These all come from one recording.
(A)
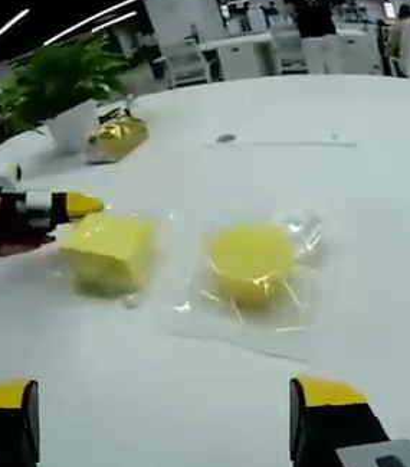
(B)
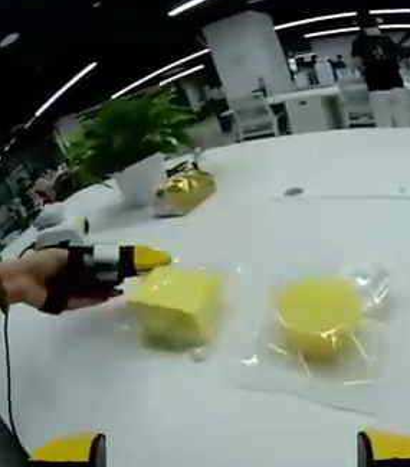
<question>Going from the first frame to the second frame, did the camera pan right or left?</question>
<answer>Left.</answer>
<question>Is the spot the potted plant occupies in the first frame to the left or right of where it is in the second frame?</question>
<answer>Left.</answer>
